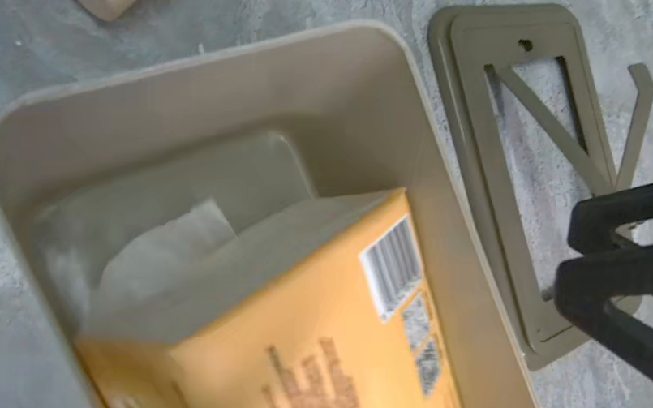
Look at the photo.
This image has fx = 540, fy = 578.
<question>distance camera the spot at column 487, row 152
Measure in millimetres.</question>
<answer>289 mm</answer>
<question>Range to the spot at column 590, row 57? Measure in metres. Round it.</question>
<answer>0.35 m</answer>
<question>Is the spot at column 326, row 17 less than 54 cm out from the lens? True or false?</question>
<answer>True</answer>
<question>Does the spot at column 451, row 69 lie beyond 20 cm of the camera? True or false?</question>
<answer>True</answer>
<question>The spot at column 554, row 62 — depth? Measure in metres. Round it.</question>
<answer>0.33 m</answer>
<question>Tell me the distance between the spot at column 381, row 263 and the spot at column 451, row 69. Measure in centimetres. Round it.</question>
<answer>15 cm</answer>
